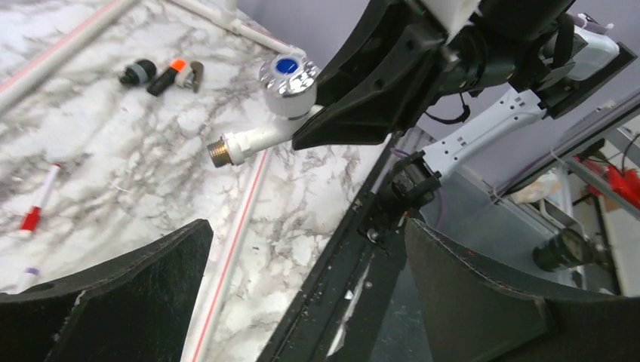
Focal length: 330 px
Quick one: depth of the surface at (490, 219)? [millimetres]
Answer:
800 mm.
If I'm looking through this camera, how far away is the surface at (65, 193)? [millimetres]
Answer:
442 mm.
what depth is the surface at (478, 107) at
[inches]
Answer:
30.4 in.
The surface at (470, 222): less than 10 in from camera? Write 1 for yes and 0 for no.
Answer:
0
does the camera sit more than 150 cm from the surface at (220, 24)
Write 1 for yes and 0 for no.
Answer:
0
